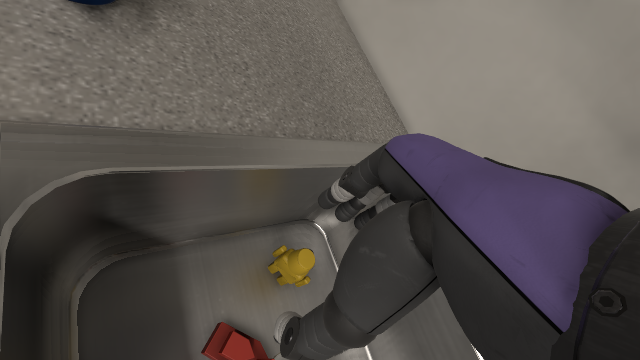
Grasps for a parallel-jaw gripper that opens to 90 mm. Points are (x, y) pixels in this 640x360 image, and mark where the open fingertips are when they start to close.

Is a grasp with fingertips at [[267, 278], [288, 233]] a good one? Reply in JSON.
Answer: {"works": false, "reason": "slips"}

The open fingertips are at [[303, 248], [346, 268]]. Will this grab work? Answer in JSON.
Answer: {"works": false, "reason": "finger_hits_object"}

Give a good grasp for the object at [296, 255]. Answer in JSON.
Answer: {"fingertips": [[285, 290], [304, 244]]}

